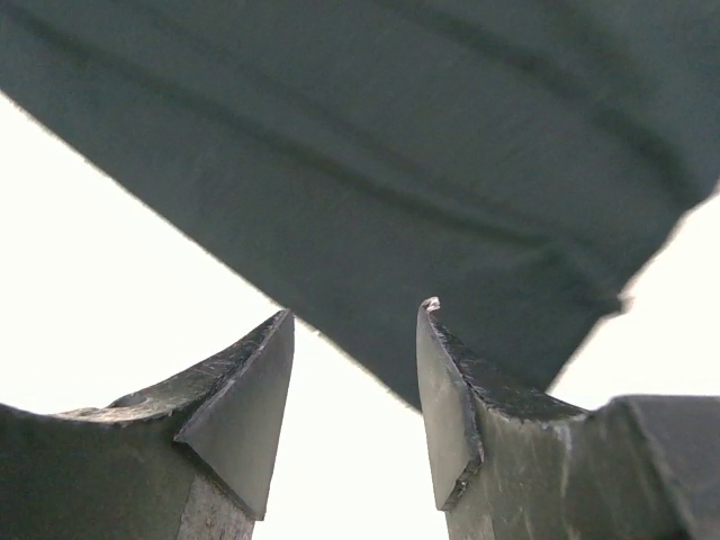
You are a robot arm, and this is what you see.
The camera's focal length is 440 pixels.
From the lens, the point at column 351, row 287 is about 256 millimeters away.
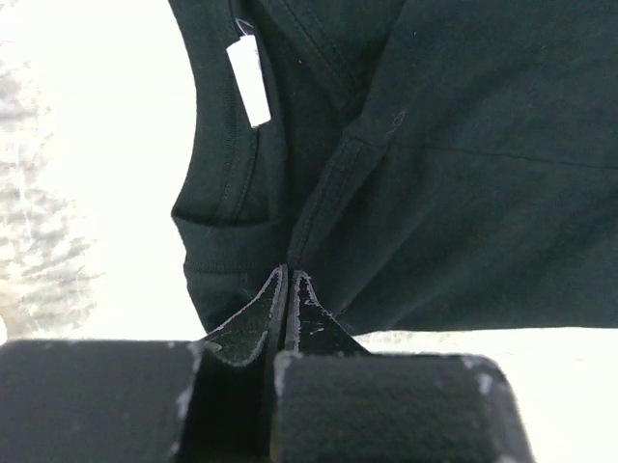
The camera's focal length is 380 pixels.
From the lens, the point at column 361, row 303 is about 186 millimeters away.
